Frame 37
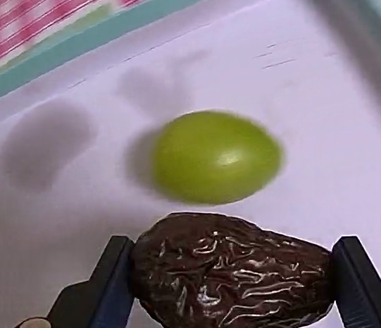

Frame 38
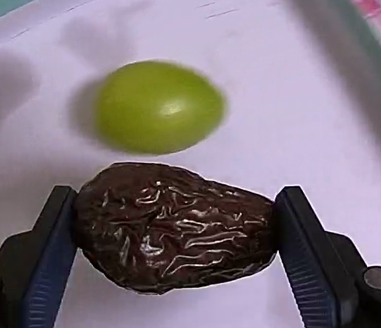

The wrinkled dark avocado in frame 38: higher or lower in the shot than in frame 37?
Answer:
higher
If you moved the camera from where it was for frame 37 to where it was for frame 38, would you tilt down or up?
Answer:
down
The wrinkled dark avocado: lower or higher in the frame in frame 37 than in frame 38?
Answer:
lower
